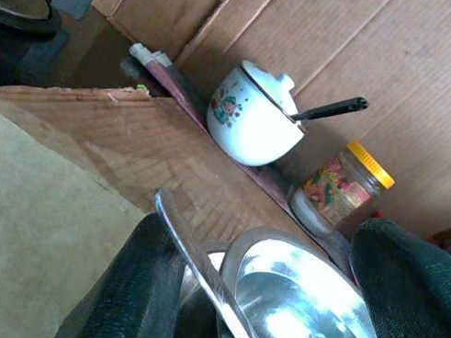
(1) What does the bowl @ (x=251, y=107) measure across?
Solution: Roughly 11.5 centimetres
(2) Tell me how far into the scene the bowl @ (x=251, y=107) sits, measured from the camera.
Solution: Roughly 41.1 centimetres
